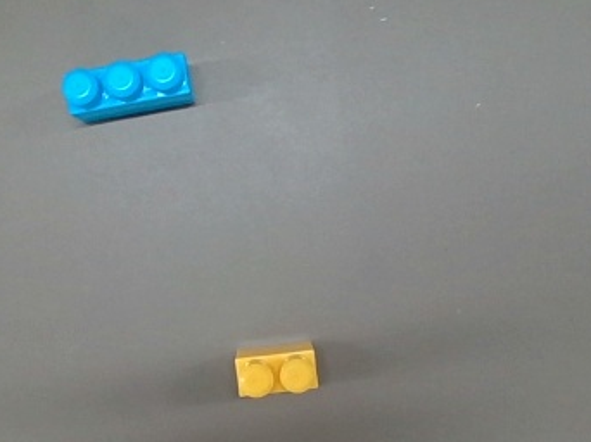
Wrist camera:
On the horizontal interval spanning the centers of the block at 125,87 and the small orange-yellow plastic two-stud brick at 279,370, which end, left or right, is the block at 125,87 at?
Answer:
left
Turn the picture a full 360 degrees. Is the small orange-yellow plastic two-stud brick at 279,370 now to the left or right of the block at 125,87?
Answer:
right
